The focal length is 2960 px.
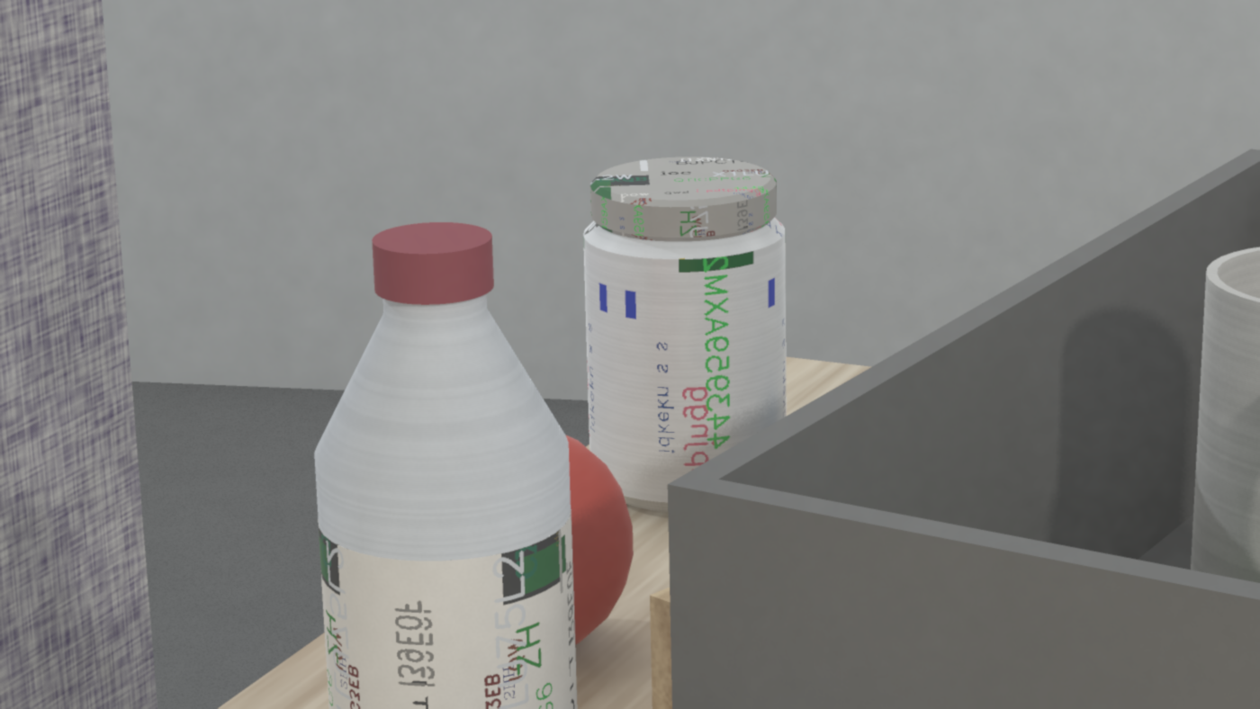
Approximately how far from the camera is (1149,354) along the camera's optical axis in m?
0.989

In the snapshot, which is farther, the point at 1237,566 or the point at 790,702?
the point at 1237,566

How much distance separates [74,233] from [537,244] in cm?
198.7

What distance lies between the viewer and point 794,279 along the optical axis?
3285 millimetres

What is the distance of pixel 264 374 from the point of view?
3.449m

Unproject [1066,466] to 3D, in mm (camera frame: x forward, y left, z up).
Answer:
(942, -139, -36)

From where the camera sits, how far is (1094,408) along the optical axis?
3.133 ft

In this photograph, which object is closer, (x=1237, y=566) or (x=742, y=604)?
(x=742, y=604)

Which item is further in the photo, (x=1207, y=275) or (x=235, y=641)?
(x=235, y=641)

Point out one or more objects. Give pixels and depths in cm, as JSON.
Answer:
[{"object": "bottle", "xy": [444, 500], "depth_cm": 72.7}]

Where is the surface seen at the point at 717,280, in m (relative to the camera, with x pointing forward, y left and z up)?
(1.037, -0.031, 0.026)

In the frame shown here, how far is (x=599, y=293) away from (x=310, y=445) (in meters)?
2.226

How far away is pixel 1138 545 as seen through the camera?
1.005 m

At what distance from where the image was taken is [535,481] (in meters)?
0.737

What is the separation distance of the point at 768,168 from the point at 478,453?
2541 mm

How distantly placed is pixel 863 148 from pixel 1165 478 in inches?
87.57

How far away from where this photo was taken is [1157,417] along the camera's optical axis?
3.292 feet

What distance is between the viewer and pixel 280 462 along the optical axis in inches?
125.97
